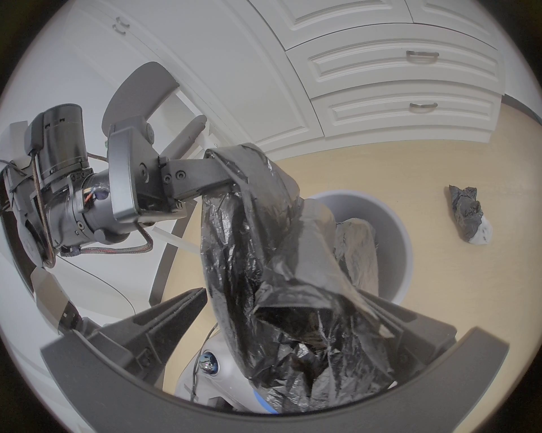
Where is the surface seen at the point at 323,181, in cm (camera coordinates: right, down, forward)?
(21.3, -14.3, 56.3)

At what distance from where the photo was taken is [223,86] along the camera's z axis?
1.420 ft

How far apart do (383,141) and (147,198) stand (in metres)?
0.74

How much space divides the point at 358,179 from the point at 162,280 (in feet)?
4.24

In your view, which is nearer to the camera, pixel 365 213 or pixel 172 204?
pixel 172 204

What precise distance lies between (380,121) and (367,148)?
0.434 ft

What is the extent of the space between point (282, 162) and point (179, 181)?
0.73 metres

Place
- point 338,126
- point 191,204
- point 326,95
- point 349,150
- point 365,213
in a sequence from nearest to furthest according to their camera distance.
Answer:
1. point 365,213
2. point 326,95
3. point 338,126
4. point 349,150
5. point 191,204

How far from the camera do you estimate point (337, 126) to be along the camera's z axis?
1.607 feet

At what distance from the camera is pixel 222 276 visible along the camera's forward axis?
8.2 centimetres

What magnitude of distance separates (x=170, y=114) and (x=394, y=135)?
3.461 ft

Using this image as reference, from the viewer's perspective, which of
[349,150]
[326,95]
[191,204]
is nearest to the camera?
[326,95]

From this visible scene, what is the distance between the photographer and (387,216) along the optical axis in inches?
7.21

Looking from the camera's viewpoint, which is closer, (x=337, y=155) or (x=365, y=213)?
(x=365, y=213)

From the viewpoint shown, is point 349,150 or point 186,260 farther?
point 186,260

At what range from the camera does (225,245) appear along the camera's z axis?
0.280 ft

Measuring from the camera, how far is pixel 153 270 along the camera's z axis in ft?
2.63

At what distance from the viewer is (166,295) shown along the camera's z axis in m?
0.80

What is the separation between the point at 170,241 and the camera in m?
0.44

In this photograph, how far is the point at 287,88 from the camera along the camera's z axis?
40.9 centimetres

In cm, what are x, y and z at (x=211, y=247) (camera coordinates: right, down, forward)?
(-3.7, 1.9, 8.5)

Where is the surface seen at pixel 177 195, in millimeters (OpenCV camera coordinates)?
(-66, -15, 93)

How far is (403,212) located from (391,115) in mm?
349
